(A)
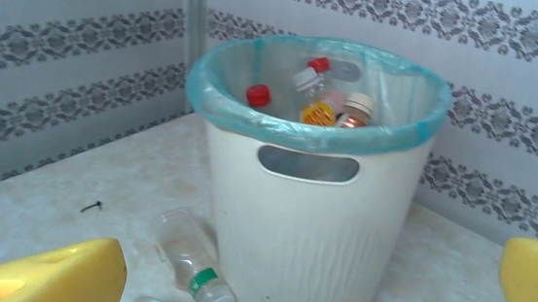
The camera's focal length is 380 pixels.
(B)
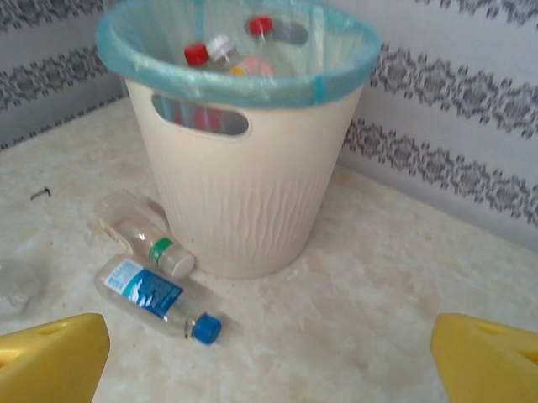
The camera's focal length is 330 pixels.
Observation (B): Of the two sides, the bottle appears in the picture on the left.
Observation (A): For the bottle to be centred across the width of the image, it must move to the right.
